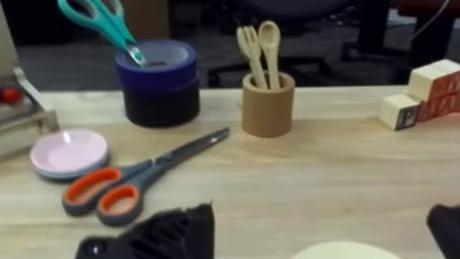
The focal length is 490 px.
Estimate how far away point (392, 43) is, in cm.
297.8
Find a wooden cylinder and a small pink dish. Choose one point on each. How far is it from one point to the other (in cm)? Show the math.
Wooden cylinder: pixel (267, 103), depth ≈ 53.5 cm
Small pink dish: pixel (66, 154), depth ≈ 51.9 cm
Gap in the image plane ≈ 22.4 cm
Depth gap = 53.5 - 51.9 = 1.6 cm
Straight-line distance = √(gap in the image plane² + depth gap²) = √(22.4² + 1.6²) = 22.5 cm
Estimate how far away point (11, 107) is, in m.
0.56
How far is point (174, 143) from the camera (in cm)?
55.4
